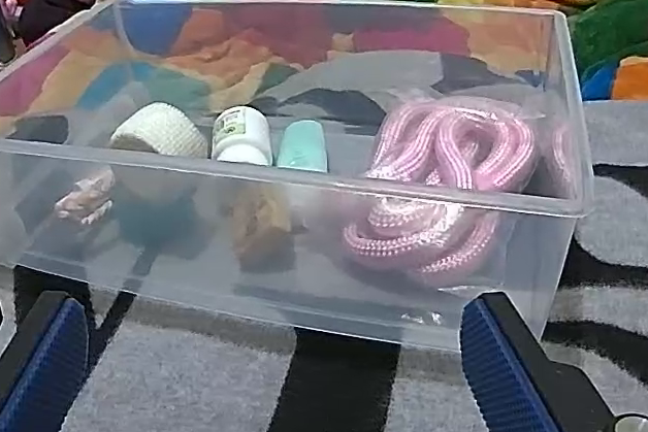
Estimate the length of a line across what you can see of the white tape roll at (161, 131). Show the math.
True span ≈ 3.5 cm
Edges: (121, 123), (204, 135)
Apparent span = √((204 − 121)² + (135 − 123)²) = 84 px
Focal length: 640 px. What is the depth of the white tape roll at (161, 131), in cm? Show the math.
Distance = focal length × true span ÷ apparent span = 640 × 3.5 ÷ 84 = 26.7 cm
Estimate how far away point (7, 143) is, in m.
0.232
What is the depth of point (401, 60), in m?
0.320
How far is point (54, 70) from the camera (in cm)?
32.1
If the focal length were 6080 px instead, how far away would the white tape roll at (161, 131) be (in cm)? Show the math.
Distance = focal length × true span ÷ apparent span = 6080 × 3.5 ÷ 84 = 253.3 cm
